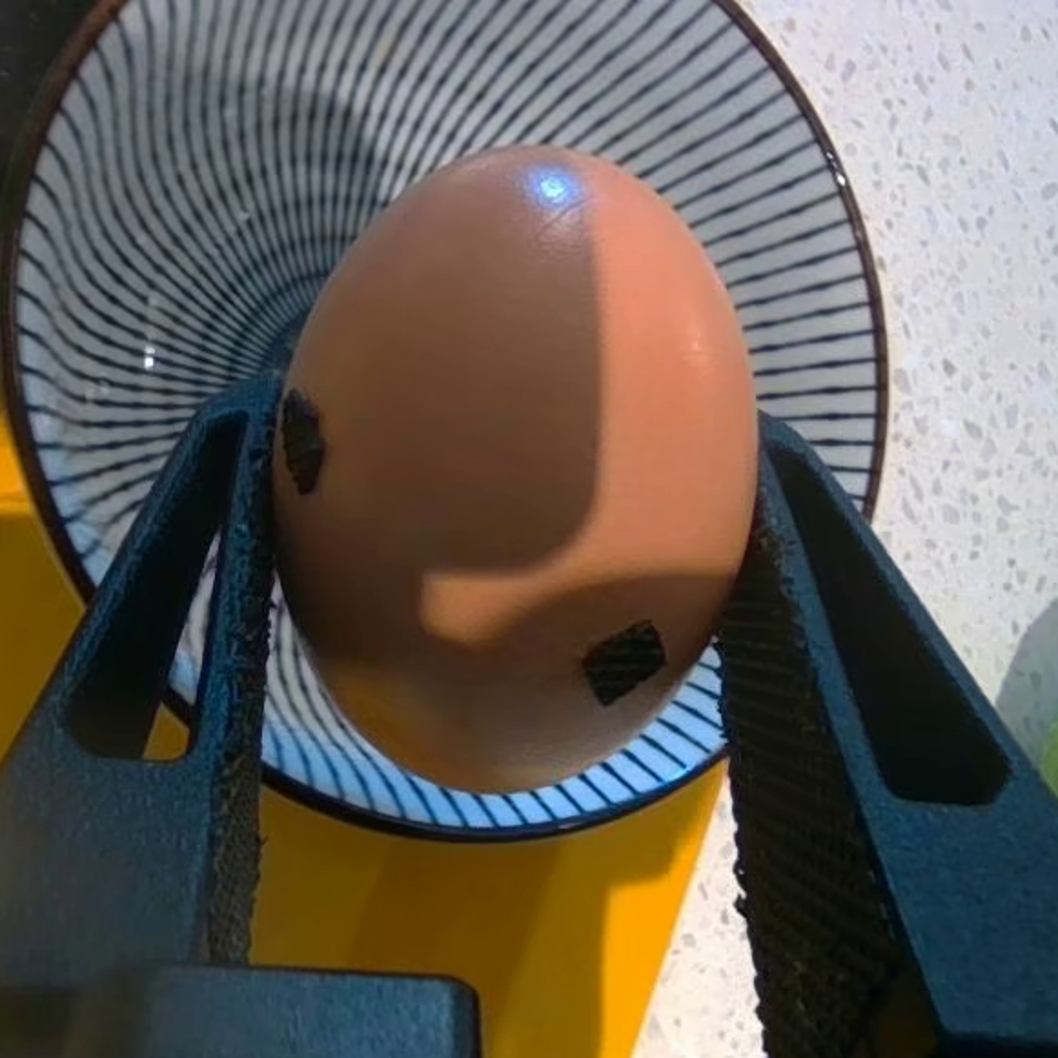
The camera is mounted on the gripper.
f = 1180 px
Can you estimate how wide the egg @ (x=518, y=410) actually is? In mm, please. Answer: 40
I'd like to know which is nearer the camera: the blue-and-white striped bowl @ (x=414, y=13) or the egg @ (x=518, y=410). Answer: egg
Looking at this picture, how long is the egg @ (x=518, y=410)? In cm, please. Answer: 5.6
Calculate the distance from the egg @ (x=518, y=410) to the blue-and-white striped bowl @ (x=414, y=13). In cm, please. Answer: 8.9
